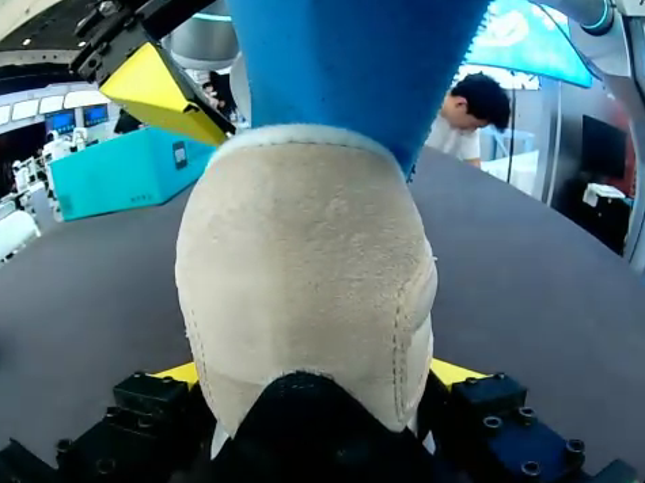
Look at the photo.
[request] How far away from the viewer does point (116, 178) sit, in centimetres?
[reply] Roughly 41.6 centimetres.
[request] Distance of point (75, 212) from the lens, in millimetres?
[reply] Roughly 440 millimetres.
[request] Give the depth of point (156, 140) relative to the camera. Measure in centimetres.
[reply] Roughly 41.8 centimetres.
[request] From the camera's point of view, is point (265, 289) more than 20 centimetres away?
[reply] Nope.
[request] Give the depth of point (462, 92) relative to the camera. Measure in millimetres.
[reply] Roughly 890 millimetres.
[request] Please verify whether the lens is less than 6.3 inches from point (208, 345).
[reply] Yep.
